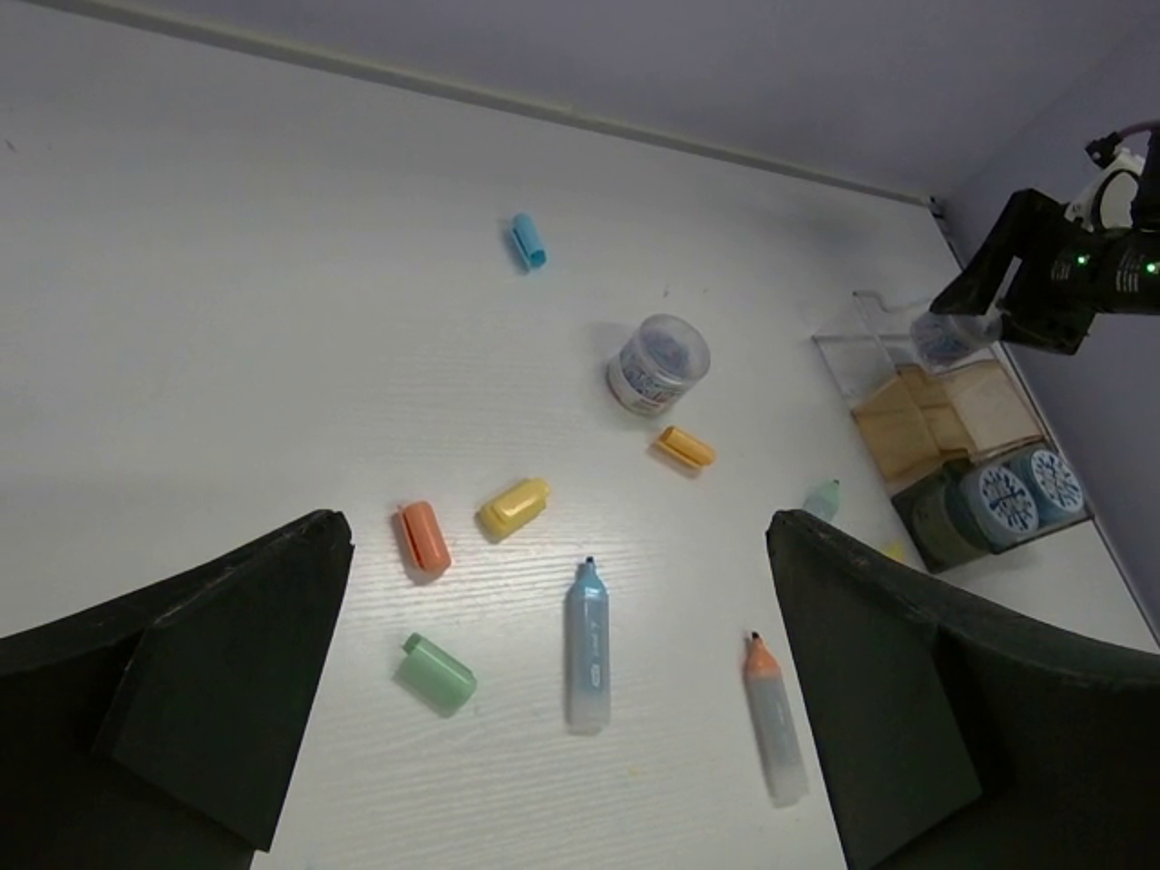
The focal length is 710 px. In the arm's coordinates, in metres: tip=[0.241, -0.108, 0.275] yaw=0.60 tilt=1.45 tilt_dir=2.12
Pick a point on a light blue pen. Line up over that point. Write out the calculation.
Light blue pen: pixel (589, 698)
Going straight down, the gripper lands at: (369, 730)
Gap right in the picture ≈ 0.121 m
Gap up in the picture ≈ 0.025 m
Picture right, in the arm's axes = (cos(yaw), sin(yaw)) = (cos(0.60), sin(0.60)) = (0.825, 0.565)
Picture up, in the arm's axes = (-sin(yaw), cos(yaw)) = (-0.565, 0.825)
Move = gap right * picture right + gap up * picture up = 0.121 * (0.825, 0.565) + 0.025 * (-0.565, 0.825) = (0.086, 0.089) m
New position = tip + move = (0.241, -0.108) + (0.086, 0.089) = (0.327, -0.019) m
Distance to move = sqrt(0.086^2 + 0.089^2) = 0.124 m
Lined up to begin with (within 0.02 m)? 0.124 >= 0.02, so no
